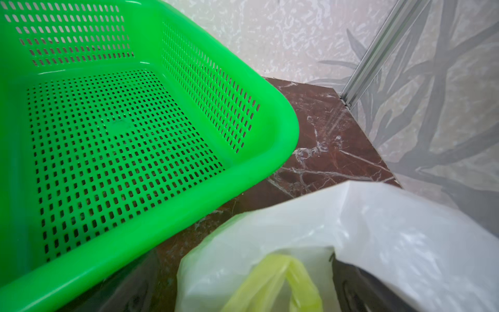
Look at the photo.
Operator: Which way and how far, on each of its three axes, should the hand travel to reach the green basket at column 144, row 126?
(a) 13.7 centimeters to the left, then 1.6 centimeters up, then 16.7 centimeters forward (b) 13.7 centimeters to the right, then 1.6 centimeters up, then 16.7 centimeters forward
Robot: a
